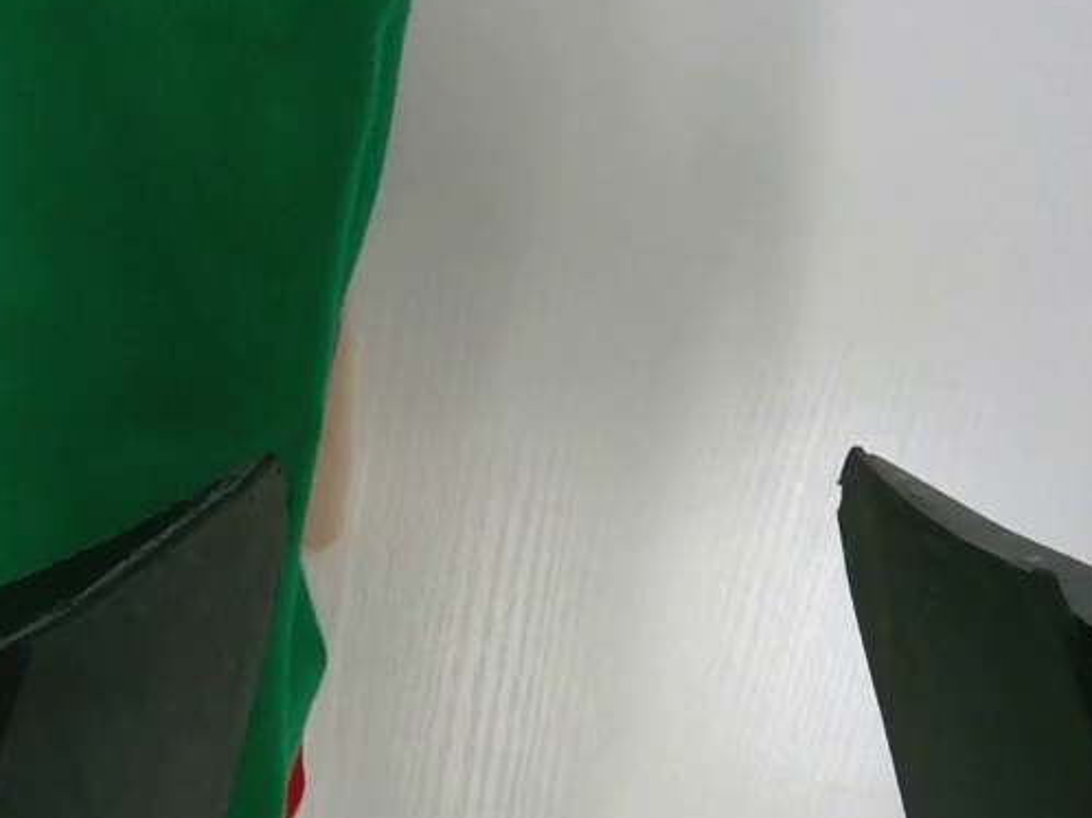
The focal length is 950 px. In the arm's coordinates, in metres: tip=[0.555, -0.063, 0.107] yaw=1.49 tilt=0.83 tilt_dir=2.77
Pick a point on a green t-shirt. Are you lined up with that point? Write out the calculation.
Green t-shirt: pixel (16, 51)
Spot straight below the gripper: (464, 412)
Offset right in the picture ≈ -0.087 m
Offset up in the picture ≈ 0.073 m
Picture right, in the arm's axes = (cos(yaw), sin(yaw)) = (cos(1.49), sin(1.49)) = (0.081, 0.997)
Picture up, in the arm's axes = (-sin(yaw), cos(yaw)) = (-0.997, 0.081)
Move = offset right × picture right + offset up × picture up = -0.087 × (0.081, 0.997) + 0.073 × (-0.997, 0.081) = (-0.080, -0.081) m
Goal = tip + move = (0.555, -0.063) + (-0.080, -0.081) = (0.475, -0.144) m
Distance to move = √((-0.080)² + (-0.081)²) = 0.114 m
Lined up (within 0.02 m)? 0.114 ≥ 0.02, so no
